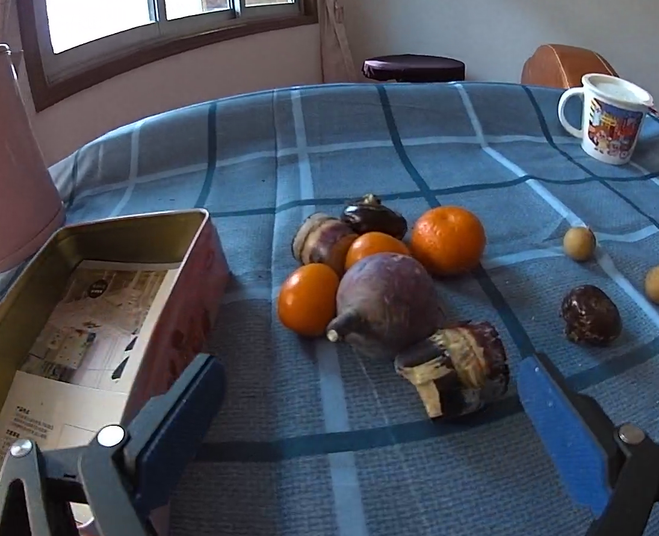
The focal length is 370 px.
Input: Which is nearer to us in this shot, the surface at 544,338 or the open tin box at 80,233?
Output: The closer one is the surface at 544,338.
Input: Does the gap between the lens and the purple bulb-shaped fruit at 387,305 exceed 300 millimetres?
Output: No
Input: Taking the surface at 227,415 as the closer one, how much farther is the surface at 168,93 in millimeters?
Output: That's about 1058 millimetres.
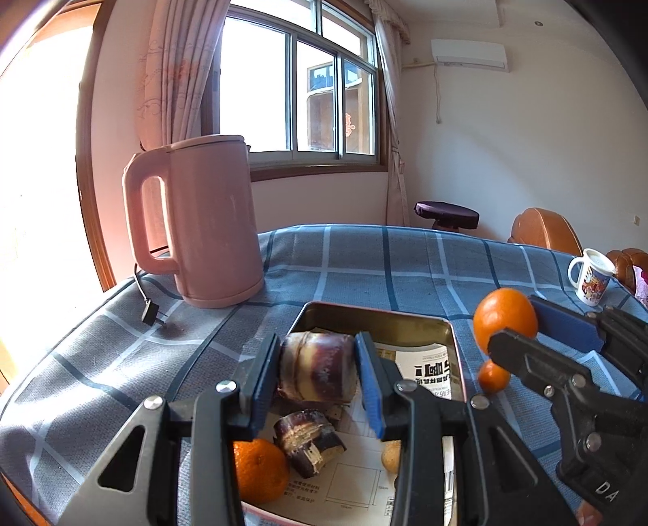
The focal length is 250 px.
Input: Which is nearer to us in this shot, the small brown fruit at 391,456 or the surface at 377,91?
Output: The closer one is the small brown fruit at 391,456.
Input: Does the gap between the lens and the blue checked tablecloth at 385,259 exceed 560 millimetres?
Output: No
Input: Taking the small orange at 493,376 as the closer one, how much farther is the surface at 141,296 in millimeters?
Output: That's about 135 millimetres.
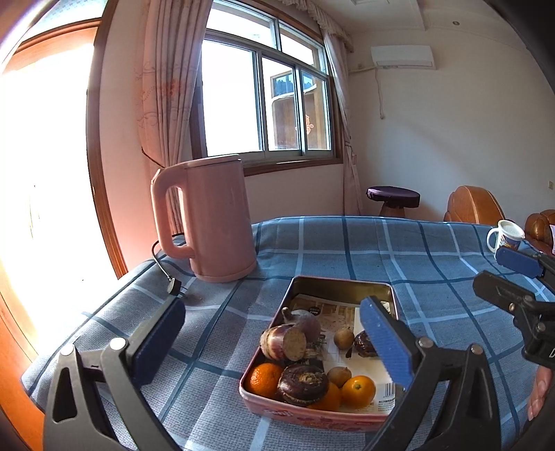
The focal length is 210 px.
Input: Which is nearer to us in this shot, the tabletop at 399,243 or the surface at 348,114?
Output: The closer one is the tabletop at 399,243.
Input: Does the gap between the lens and the tin at 341,288 exceed 700 millimetres?
Output: No
Input: Taking the surface at 120,137 as the closer one, how much farther is the surface at 331,171 in millimeters?
Output: That's about 1439 millimetres.
